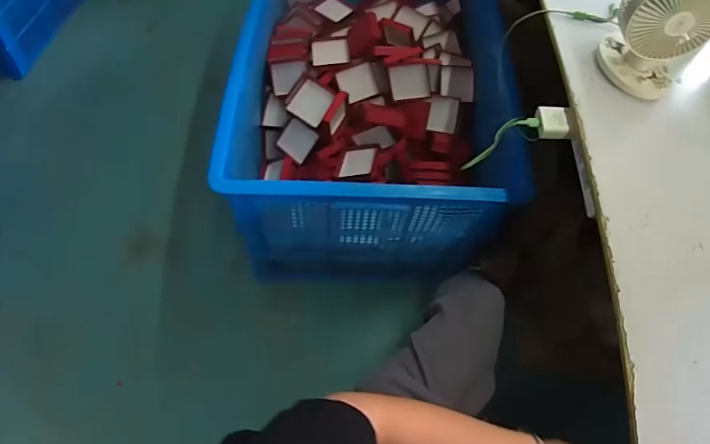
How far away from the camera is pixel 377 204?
894 millimetres

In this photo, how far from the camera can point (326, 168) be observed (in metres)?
1.093

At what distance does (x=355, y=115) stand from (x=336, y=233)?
0.984ft

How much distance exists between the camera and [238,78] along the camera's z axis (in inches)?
35.30

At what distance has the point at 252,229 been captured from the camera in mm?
992

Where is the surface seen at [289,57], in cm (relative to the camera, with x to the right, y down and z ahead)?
(-17.2, -40.5, 114.1)

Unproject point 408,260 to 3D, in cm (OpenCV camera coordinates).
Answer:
(12.5, 9.0, 111.4)

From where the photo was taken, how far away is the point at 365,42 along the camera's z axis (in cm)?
112.4

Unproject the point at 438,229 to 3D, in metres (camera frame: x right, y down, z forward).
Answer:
(0.172, 0.014, 0.981)

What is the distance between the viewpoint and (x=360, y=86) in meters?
1.140

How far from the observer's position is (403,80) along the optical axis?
110.7 centimetres

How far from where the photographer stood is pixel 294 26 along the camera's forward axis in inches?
46.32

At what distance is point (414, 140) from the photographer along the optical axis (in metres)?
1.147
